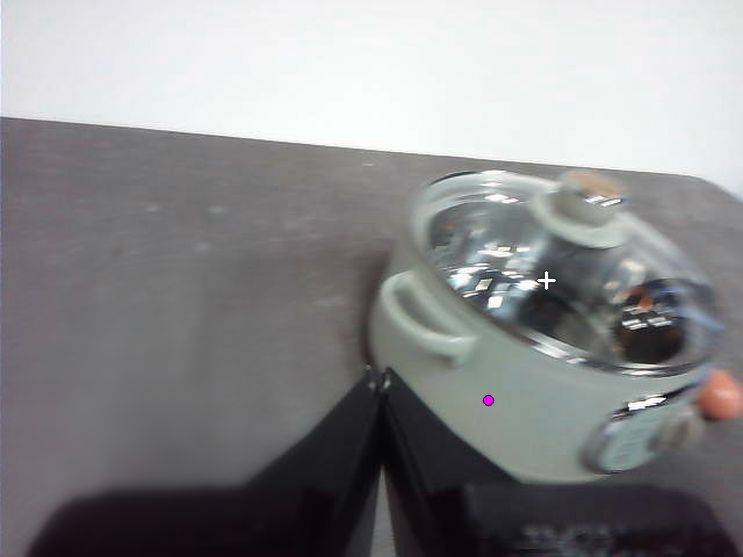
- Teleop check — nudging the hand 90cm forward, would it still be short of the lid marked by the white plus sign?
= No
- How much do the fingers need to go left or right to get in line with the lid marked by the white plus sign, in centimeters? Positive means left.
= -16
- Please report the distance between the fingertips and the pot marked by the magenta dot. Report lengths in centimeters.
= 22
